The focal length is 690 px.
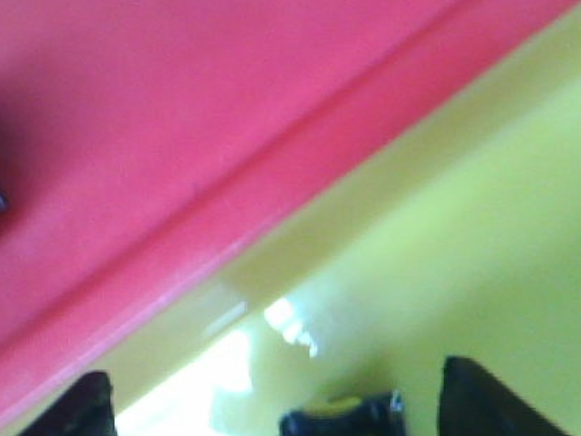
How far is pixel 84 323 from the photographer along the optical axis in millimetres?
169

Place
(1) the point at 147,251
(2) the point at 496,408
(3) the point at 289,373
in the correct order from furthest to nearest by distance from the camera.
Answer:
(3) the point at 289,373 > (1) the point at 147,251 > (2) the point at 496,408

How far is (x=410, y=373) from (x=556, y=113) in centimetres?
7.9

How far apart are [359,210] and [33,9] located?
119 mm

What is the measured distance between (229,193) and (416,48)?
0.06m

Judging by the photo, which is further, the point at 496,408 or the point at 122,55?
the point at 122,55

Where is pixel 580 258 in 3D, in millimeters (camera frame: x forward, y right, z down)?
(185, 76, 11)

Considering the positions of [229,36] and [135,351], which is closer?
[135,351]

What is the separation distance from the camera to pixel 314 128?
0.551 feet

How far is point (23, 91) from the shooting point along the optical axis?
0.21 meters

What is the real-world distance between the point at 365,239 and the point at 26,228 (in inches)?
3.96

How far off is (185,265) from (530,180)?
94mm

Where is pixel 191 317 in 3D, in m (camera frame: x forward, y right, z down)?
(0.183, -0.026, 0.026)

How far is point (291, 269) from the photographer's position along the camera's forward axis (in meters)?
0.19

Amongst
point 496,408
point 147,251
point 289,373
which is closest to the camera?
point 496,408

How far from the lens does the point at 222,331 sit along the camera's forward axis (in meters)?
0.20

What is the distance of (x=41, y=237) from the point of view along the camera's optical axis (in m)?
0.21

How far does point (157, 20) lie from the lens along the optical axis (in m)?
0.21

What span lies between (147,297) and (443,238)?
81mm

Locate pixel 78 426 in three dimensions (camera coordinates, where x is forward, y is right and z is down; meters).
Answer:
(0.092, -0.028, 0.028)

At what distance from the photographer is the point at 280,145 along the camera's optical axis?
0.557 ft

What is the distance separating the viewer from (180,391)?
0.641 ft

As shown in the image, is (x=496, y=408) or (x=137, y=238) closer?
(x=496, y=408)
